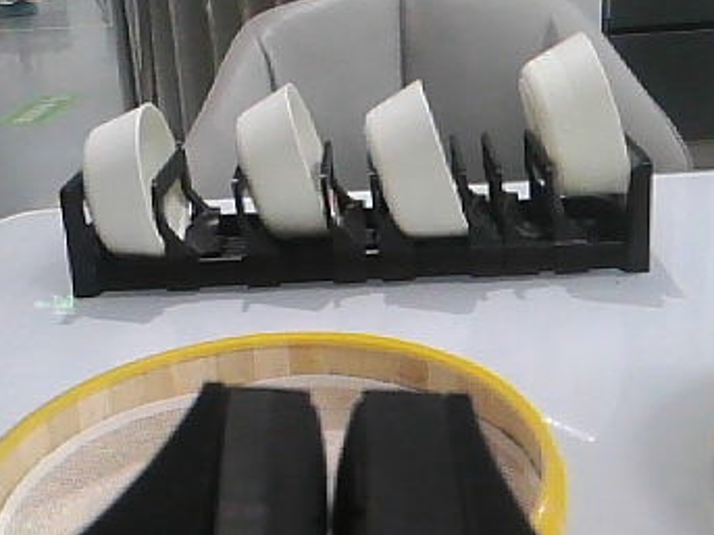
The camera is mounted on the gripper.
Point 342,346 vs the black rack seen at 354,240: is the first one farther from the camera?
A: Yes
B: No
B: No
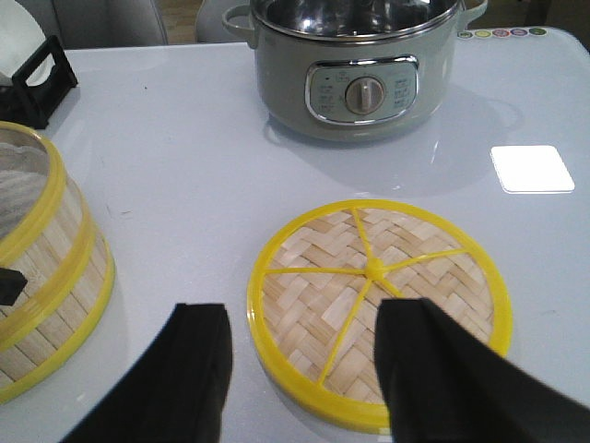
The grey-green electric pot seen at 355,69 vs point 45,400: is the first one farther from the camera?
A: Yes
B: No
A: Yes
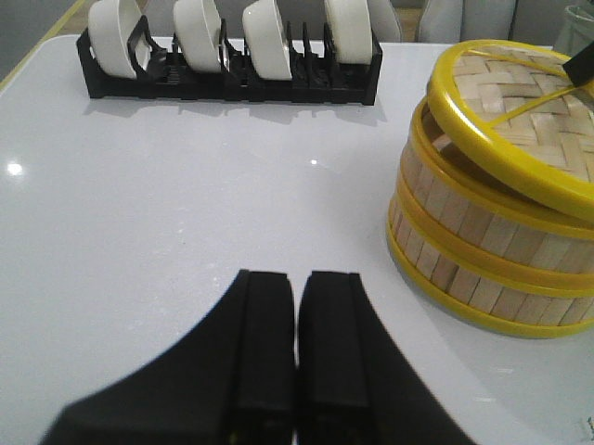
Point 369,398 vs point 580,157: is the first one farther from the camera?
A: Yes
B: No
B: No
